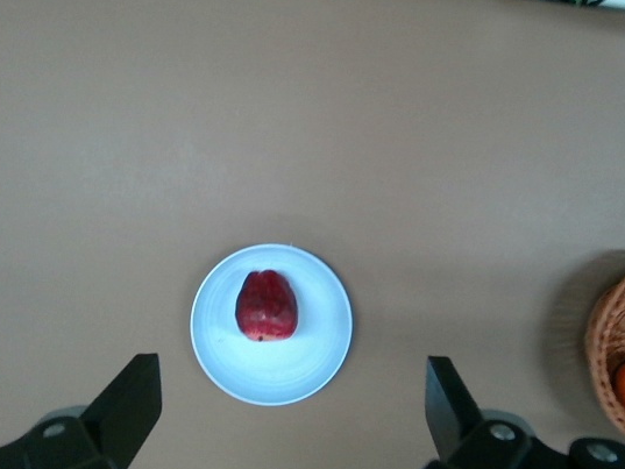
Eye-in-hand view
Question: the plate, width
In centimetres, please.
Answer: 19.9

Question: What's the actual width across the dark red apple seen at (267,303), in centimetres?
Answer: 6.8

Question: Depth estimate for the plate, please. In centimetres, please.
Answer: 57.0

